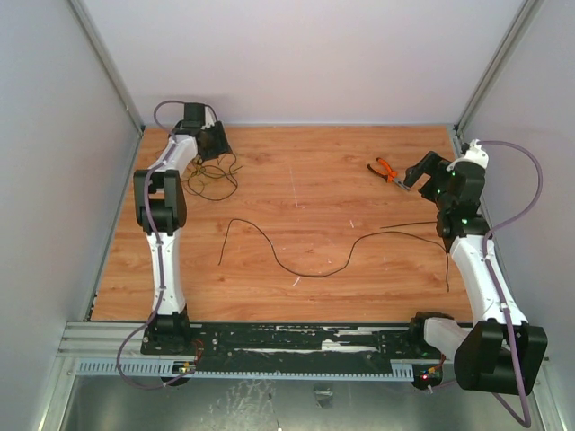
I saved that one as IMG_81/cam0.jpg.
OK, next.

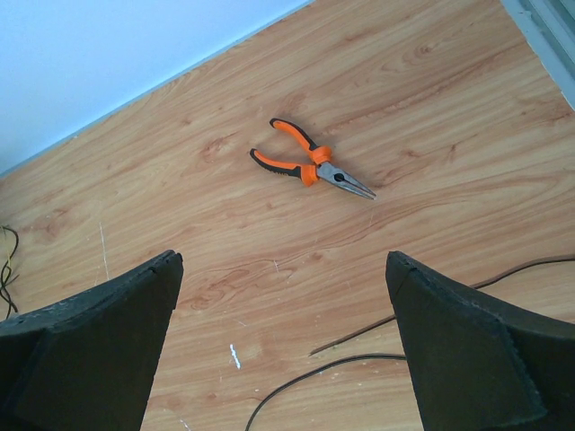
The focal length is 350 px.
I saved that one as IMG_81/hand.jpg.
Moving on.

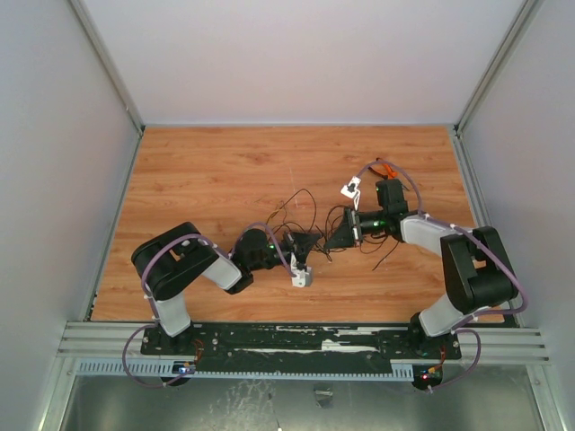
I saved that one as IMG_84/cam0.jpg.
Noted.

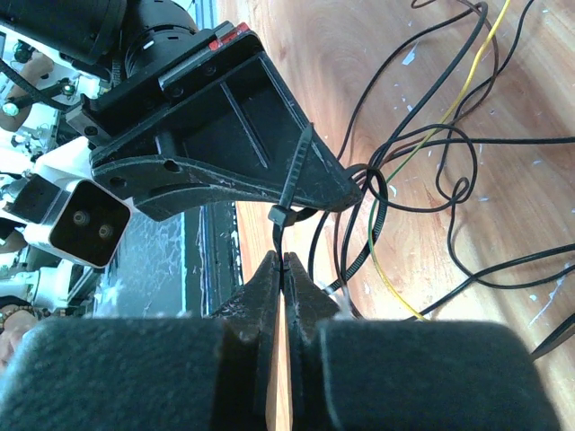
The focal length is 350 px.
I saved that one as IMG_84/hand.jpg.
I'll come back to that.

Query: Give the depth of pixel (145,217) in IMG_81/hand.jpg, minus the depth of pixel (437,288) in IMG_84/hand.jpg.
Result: 0.277 meters
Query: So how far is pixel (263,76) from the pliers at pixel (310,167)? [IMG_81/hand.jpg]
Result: 0.170 meters
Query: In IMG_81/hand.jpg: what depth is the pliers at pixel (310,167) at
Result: 0.371 meters
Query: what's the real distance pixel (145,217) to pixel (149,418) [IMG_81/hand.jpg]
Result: 0.243 meters
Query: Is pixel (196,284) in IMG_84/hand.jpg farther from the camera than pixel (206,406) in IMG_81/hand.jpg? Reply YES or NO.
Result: YES
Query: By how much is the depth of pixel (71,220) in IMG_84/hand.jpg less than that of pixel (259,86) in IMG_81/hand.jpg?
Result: 0.269 meters
